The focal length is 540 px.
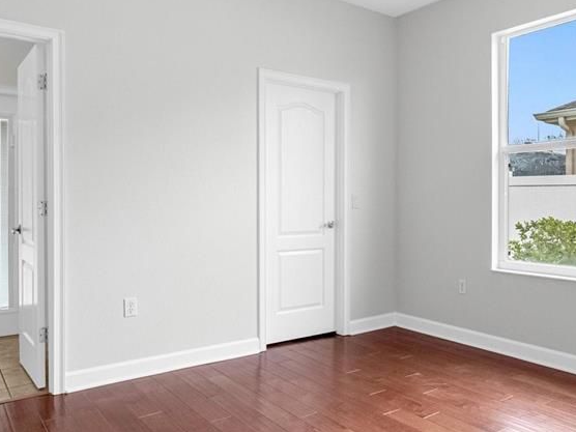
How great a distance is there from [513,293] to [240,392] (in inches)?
83.1

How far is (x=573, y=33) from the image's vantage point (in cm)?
359

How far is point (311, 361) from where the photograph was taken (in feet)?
13.2

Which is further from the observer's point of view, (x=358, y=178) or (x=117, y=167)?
(x=358, y=178)

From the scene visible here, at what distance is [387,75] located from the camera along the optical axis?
5.01m

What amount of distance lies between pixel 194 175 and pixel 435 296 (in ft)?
7.48

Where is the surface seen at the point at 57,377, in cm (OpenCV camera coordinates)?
(-137, 98, 355)

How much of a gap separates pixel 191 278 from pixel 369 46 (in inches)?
102

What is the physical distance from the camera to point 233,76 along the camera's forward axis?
164 inches

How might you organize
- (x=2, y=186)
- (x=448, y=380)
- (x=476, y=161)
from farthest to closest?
(x=2, y=186) → (x=476, y=161) → (x=448, y=380)

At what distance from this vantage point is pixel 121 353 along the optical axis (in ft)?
12.3

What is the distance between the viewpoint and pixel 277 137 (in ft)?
14.7

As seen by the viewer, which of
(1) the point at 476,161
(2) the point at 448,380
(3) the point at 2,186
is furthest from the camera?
(3) the point at 2,186

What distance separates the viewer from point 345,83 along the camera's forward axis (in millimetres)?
4738

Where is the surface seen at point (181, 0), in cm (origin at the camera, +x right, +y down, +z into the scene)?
(-71, -150, 394)

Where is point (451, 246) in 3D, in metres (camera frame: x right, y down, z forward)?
(1.40, 0.26, 4.47)

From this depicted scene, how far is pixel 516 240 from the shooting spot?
4.03m

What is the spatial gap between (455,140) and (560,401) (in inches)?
88.8

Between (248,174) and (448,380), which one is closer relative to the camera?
(448,380)

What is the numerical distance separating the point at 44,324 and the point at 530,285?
10.7 ft

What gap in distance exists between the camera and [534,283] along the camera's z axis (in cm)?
376

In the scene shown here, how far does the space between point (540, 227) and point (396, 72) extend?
6.82 ft

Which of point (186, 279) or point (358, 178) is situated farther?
point (358, 178)
